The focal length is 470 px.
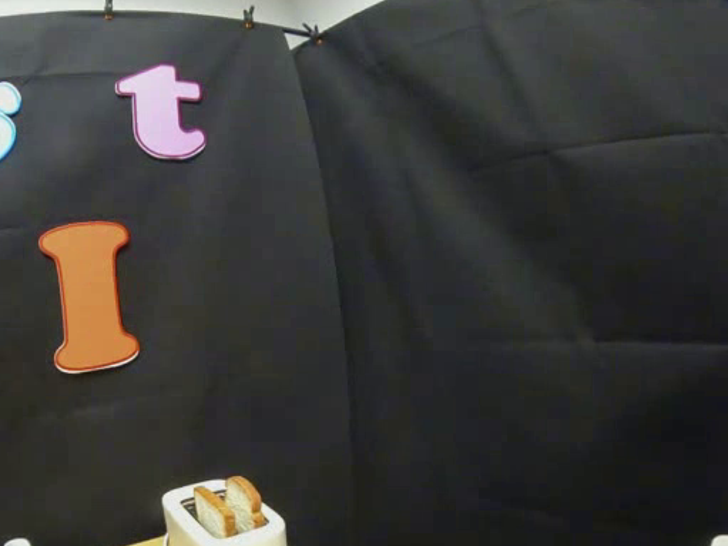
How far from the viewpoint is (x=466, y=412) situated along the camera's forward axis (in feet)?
2.590

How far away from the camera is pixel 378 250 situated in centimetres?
96.9

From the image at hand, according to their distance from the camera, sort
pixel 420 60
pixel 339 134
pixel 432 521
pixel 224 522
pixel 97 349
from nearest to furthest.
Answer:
pixel 224 522, pixel 97 349, pixel 432 521, pixel 420 60, pixel 339 134

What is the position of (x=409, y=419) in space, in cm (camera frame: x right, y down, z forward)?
(10.1, 32.3, 86.7)

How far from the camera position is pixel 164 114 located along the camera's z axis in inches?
33.66

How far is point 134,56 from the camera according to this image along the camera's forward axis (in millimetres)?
830

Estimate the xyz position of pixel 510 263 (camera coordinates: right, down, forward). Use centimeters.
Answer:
(25.7, -3.0, 76.9)

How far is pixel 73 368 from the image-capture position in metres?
0.657

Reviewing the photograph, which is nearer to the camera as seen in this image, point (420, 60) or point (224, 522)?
point (224, 522)

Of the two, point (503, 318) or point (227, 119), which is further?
point (227, 119)

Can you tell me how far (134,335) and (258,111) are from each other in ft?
2.153

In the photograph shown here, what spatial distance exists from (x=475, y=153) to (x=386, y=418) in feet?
2.037

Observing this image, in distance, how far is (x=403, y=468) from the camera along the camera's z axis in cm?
85.8

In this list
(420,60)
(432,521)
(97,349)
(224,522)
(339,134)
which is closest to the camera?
(224,522)

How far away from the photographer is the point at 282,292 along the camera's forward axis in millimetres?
968

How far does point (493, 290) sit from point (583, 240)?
195 mm

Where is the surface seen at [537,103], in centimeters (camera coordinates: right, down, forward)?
(33.4, -35.9, 73.6)

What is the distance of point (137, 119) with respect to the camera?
0.813 meters

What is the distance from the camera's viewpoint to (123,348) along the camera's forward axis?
725 millimetres

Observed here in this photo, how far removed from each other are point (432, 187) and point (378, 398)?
497 millimetres

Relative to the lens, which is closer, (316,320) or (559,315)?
(559,315)

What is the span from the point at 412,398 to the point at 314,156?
0.676 meters

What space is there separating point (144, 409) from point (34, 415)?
8.30 inches
